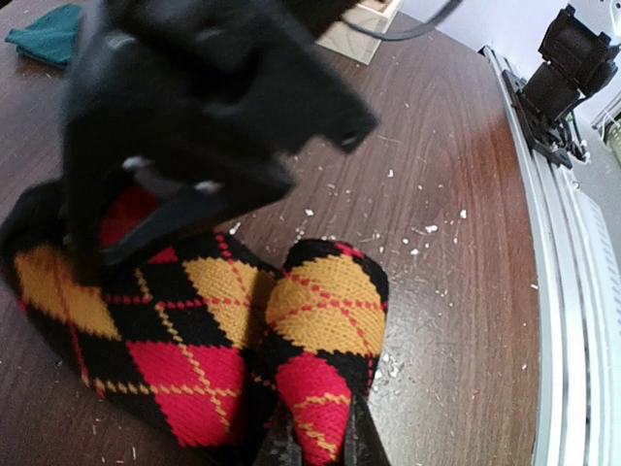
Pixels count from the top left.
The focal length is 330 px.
Quick one: depth of the black argyle sock at (194, 329)? Round it.
Answer: 0.10 meters
Estimate the distance between the camera and the metal rail at (573, 292). Round it.
Answer: 0.19 meters
Which is closest to the camera between the dark wooden table at (447, 292) and the point at (177, 76)?
Answer: the point at (177, 76)
Depth-wise, the point at (550, 335) or the point at (96, 206): which comes first?
Answer: the point at (96, 206)
